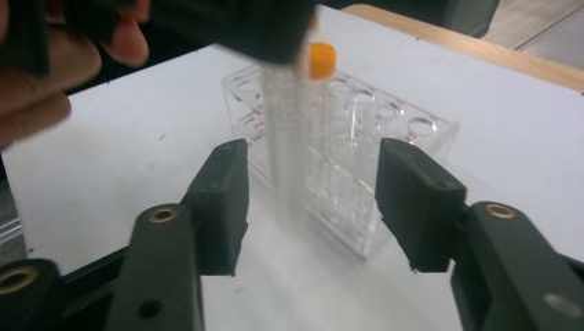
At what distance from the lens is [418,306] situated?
18.0 cm

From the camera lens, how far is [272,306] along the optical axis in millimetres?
185

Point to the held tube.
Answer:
(289, 153)

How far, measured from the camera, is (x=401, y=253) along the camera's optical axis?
0.205m

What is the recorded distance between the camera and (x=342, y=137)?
0.185 m

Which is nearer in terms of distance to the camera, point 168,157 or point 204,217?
point 204,217

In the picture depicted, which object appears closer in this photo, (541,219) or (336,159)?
(336,159)

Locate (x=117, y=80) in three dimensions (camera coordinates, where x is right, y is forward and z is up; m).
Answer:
(-0.226, 0.386, 0.110)

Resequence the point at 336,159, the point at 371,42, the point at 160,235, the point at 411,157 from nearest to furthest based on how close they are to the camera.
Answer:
the point at 160,235, the point at 411,157, the point at 336,159, the point at 371,42

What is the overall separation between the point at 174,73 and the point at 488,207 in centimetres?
39.8

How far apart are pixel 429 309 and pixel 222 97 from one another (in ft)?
0.941

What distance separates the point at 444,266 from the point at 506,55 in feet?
1.522

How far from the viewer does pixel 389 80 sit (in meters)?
0.353

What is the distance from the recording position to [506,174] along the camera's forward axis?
9.72 inches

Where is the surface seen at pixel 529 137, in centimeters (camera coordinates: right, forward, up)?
(22.0, 27.5, 2.6)

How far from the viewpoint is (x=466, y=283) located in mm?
70

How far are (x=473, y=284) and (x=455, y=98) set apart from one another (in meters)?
0.305

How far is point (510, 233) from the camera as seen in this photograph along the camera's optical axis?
63mm
